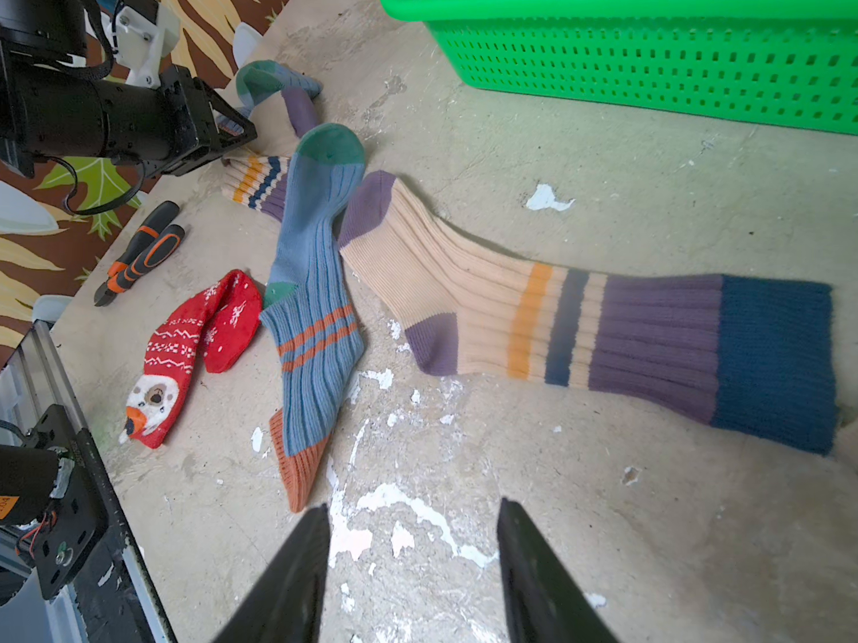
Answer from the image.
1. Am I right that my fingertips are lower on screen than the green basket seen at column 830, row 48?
Yes
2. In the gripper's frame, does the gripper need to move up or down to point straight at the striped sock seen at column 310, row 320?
Down
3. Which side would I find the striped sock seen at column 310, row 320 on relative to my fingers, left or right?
Left
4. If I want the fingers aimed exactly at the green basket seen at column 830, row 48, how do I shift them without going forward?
18 cm right; 11 cm up
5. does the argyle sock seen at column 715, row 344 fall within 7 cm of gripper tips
No
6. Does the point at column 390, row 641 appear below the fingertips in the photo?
Yes
